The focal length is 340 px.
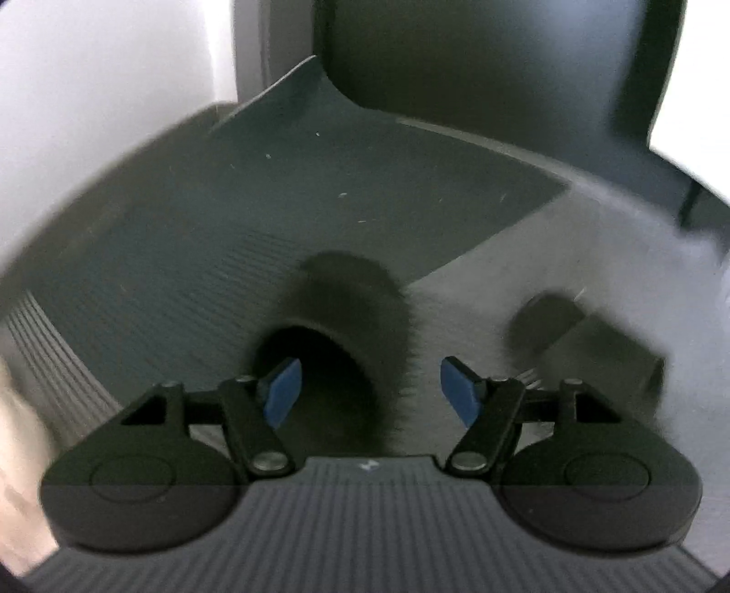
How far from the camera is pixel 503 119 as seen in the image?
534mm

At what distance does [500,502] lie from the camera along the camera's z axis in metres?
0.046

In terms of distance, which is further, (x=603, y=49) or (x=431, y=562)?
(x=603, y=49)

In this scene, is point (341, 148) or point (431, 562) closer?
point (431, 562)

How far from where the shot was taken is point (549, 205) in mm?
469

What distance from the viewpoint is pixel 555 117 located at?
1.598ft

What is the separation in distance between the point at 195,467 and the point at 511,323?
305 millimetres

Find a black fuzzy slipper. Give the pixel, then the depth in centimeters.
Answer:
(347,310), 30.1 centimeters

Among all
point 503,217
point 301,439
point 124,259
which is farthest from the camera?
point 503,217

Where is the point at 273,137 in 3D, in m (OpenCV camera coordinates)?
(-0.166, -0.254, 0.514)

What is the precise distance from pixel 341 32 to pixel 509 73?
1.090 ft

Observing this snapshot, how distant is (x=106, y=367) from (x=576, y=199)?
69.0 centimetres

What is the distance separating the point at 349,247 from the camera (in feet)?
1.175

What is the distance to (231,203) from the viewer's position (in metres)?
0.397

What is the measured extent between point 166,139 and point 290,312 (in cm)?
39.5

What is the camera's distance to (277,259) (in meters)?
0.337

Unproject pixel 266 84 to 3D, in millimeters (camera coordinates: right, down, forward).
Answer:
(-172, -333, 461)

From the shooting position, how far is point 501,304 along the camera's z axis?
1.056 ft
